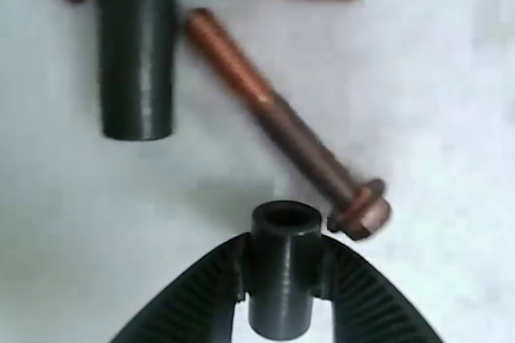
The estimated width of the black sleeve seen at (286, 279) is 2cm.
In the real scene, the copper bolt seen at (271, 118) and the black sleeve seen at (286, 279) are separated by 4cm, point to point.
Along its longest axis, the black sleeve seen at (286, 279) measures 4cm.
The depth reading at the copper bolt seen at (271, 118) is 11cm.
